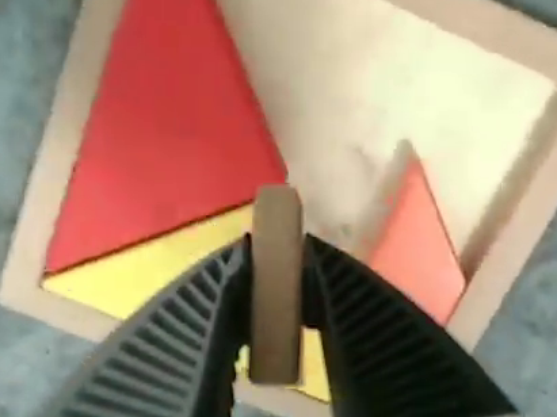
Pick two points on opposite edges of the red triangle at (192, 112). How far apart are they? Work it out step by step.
Actual size ≈ 4.1 cm
Endpoints: (100, 84), (270, 136)
Size in the image = √((270 - 100)² + (136 - 84)²) = 178 px
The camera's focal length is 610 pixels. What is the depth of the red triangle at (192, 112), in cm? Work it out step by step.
Depth = focal length · actual size / size in the image = 610 · 4.1 / 178 = 14.1 cm
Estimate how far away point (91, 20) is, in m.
0.139
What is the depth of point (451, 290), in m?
0.157
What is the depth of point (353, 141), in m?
0.151
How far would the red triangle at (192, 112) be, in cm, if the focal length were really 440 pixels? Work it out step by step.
Depth = focal length · actual size / size in the image = 440 · 4.1 / 178 = 10.1 cm
